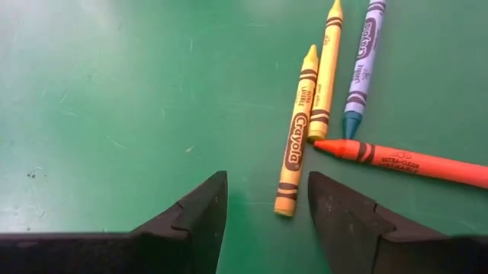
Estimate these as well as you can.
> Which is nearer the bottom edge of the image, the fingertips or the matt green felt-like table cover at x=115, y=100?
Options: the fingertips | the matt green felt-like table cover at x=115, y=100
the fingertips
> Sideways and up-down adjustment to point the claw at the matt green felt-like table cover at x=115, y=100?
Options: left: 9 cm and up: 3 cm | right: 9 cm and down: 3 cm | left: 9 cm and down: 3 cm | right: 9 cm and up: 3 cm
left: 9 cm and up: 3 cm
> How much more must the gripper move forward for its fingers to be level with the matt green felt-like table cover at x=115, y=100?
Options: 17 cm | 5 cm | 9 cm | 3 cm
5 cm
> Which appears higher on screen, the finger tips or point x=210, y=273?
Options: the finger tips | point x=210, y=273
the finger tips
